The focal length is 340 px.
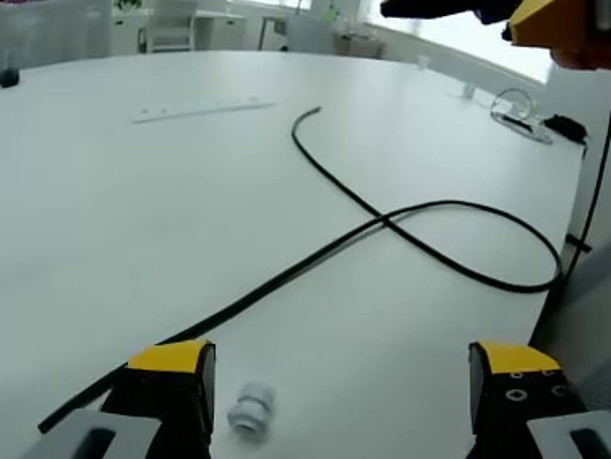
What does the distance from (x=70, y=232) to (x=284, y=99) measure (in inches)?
22.01

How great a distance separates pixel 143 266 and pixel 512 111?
1571mm

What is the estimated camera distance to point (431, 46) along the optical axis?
88.10 inches

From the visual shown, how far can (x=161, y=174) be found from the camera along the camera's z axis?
38.6cm

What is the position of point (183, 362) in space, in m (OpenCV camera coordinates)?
(-0.038, 0.041, 0.095)

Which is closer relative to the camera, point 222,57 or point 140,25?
point 222,57

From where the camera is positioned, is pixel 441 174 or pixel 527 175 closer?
pixel 441 174

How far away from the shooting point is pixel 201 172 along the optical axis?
407mm

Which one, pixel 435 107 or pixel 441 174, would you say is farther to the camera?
pixel 435 107

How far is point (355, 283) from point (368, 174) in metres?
0.228

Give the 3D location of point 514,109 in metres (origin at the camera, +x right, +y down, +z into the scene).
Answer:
(0.973, -0.545, 1.308)

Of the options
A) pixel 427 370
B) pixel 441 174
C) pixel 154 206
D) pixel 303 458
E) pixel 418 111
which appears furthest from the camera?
pixel 418 111

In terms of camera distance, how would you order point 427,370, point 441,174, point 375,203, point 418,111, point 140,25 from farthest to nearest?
1. point 140,25
2. point 418,111
3. point 441,174
4. point 375,203
5. point 427,370

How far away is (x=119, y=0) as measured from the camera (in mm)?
2529

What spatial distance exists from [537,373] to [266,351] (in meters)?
0.183

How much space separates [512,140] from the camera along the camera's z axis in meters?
0.860

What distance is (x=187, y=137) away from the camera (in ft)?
1.585

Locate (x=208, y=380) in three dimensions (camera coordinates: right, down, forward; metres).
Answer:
(-0.031, 0.048, 0.098)

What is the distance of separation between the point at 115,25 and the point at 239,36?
137.7cm

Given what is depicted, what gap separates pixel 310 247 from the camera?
32.9 centimetres

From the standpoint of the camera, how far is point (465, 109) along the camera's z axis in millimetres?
1068

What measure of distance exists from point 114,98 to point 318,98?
1.555 ft

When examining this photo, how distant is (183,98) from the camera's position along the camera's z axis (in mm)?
618
